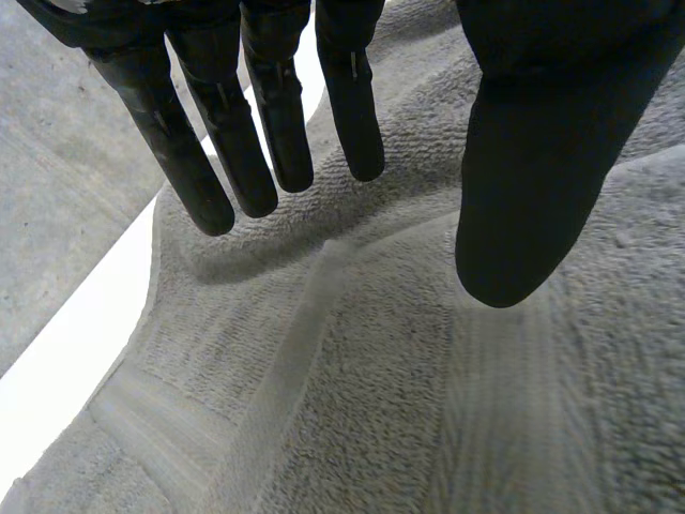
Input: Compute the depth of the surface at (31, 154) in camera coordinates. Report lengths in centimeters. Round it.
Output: 49 cm
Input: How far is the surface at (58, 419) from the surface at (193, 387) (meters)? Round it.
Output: 0.17 m
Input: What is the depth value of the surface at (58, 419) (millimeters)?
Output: 297 mm
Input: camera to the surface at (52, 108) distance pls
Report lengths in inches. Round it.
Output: 20 in
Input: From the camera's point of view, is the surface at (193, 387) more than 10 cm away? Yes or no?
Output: yes
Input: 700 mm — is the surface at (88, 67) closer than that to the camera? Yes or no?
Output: yes
